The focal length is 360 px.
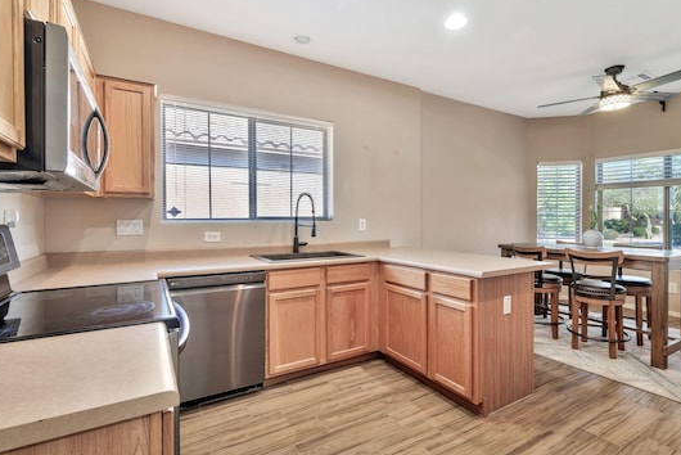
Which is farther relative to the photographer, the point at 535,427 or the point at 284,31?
the point at 284,31

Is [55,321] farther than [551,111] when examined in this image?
No

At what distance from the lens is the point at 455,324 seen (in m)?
2.31

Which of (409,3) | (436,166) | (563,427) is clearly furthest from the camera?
(436,166)

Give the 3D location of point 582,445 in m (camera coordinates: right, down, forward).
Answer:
(1.32, 1.19, 1.93)

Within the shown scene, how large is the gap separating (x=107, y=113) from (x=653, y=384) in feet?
13.9

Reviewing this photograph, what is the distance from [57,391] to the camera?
70cm

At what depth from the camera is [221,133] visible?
3.10m

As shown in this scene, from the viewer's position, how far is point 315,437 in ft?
6.72

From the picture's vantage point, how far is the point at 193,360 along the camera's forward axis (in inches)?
92.0

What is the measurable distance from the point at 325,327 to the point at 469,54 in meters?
2.77

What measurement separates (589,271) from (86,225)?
5776 millimetres

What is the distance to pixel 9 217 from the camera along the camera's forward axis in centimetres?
183

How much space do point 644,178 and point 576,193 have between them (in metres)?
0.81

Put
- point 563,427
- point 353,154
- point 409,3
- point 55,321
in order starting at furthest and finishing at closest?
point 353,154
point 409,3
point 563,427
point 55,321

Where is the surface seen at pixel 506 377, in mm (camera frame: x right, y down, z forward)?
(1090, 978, 2328)

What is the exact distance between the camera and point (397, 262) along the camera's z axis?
110 inches

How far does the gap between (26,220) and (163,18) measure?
69.3 inches

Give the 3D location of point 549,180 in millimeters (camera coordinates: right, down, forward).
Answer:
(3156, -710, 5339)

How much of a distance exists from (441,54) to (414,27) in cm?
59

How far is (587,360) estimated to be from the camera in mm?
3035

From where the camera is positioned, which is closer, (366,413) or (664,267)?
(366,413)

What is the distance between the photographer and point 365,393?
253 centimetres
